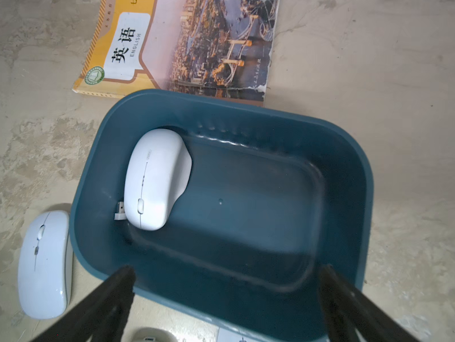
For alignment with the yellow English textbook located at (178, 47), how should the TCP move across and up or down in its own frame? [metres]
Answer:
0.068 metres left; 0.109 metres up
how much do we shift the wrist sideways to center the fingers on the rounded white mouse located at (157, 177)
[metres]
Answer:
0.077 metres left
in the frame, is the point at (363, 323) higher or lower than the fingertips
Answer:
lower
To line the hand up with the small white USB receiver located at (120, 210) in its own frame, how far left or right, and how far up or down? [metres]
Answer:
0.124 metres left; 0.050 metres down
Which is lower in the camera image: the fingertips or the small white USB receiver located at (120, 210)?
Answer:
the fingertips
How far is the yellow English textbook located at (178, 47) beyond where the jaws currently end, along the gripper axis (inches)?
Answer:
around 9.3 inches
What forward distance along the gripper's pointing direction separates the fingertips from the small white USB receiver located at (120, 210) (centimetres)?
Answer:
around 11.4 centimetres
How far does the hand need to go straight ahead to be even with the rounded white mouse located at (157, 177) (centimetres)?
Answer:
around 12.0 centimetres
